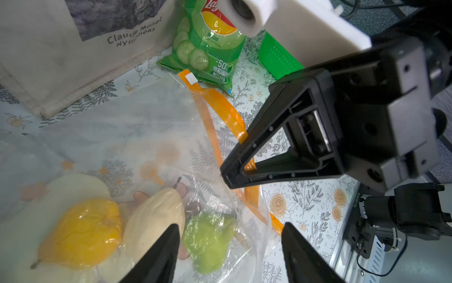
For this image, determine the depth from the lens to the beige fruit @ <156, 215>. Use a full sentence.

The image puts the beige fruit @ <156, 215> at a depth of 21.0cm.

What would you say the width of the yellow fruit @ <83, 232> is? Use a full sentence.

To grasp the yellow fruit @ <83, 232>, the gripper must open about 7.4cm.

